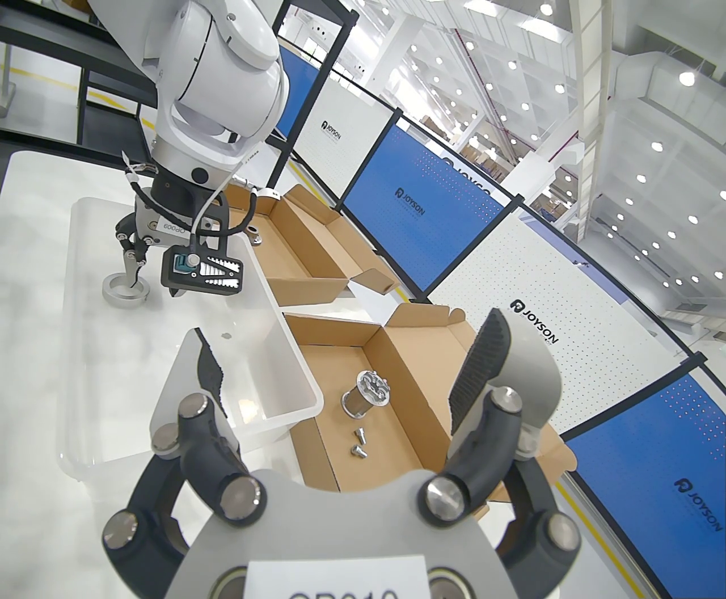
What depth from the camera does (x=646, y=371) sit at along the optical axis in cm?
139.6

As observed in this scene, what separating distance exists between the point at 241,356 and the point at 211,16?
1.125 feet

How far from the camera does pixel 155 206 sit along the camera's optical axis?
0.25 metres

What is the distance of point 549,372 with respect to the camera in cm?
7.6

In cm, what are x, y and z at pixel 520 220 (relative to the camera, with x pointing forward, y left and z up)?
(204.6, -127.8, 58.2)

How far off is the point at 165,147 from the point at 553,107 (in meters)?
6.00

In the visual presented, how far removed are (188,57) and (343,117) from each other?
406.0cm

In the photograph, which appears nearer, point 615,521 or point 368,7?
point 615,521

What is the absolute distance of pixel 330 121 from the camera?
145.22 inches

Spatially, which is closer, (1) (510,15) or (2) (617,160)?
(1) (510,15)

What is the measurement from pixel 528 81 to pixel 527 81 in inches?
0.66

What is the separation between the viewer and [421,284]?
2.61m

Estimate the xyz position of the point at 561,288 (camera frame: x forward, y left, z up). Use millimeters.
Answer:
(1736, -1360, 49)

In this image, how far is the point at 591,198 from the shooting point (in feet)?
16.78

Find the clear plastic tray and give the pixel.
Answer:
(266, 295)

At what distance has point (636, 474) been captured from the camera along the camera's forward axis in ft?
4.52

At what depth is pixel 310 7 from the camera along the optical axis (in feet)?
2.47

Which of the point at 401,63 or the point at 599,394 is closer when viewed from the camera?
the point at 599,394
